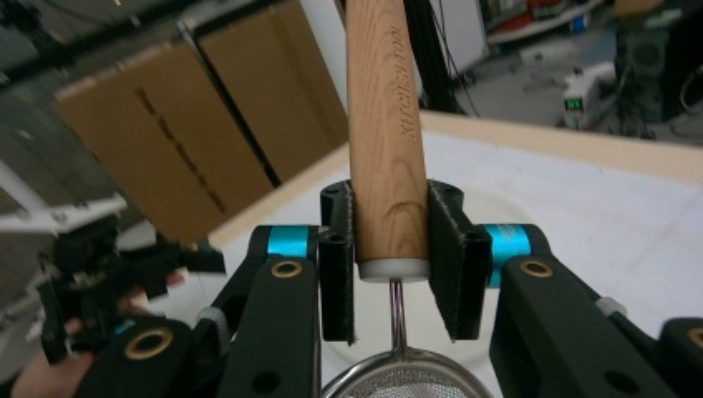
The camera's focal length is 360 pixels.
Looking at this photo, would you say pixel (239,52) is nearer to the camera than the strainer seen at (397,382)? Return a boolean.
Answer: False
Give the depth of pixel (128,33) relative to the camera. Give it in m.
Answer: 0.982
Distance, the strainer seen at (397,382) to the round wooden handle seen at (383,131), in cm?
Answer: 5.9
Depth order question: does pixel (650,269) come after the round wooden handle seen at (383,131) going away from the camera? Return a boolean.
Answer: True
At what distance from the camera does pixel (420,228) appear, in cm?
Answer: 8.7
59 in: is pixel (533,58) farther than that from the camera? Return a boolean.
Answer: True
